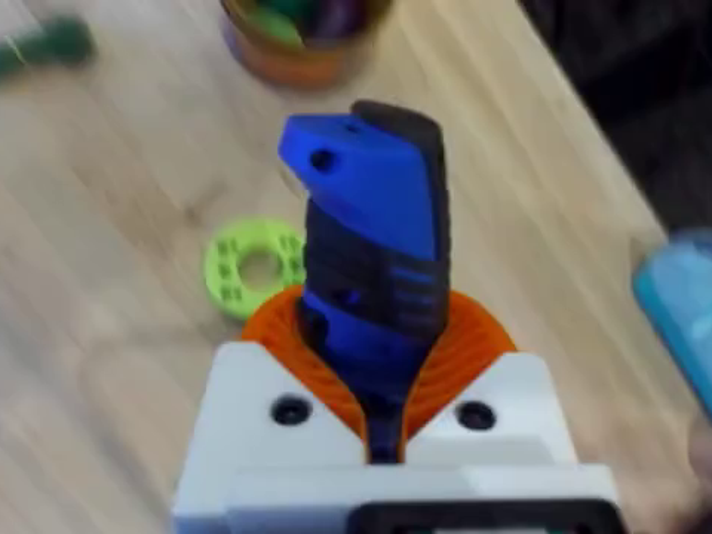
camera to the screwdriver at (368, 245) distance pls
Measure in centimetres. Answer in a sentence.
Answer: The camera sees the screwdriver at (368, 245) at a depth of 14.8 cm.
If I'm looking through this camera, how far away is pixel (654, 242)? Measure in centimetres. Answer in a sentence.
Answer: In this image, the depth of pixel (654, 242) is roughly 58.1 cm.
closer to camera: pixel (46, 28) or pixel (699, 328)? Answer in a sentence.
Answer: Between pixel (46, 28) and pixel (699, 328), the one closer to the camera is pixel (46, 28).
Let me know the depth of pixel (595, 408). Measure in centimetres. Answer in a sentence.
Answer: In this image, the depth of pixel (595, 408) is roughly 55.2 cm.
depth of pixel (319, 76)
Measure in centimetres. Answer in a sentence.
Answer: From where the picture was taken, pixel (319, 76) is about 45.8 cm away.
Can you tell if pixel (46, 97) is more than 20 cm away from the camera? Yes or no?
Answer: yes
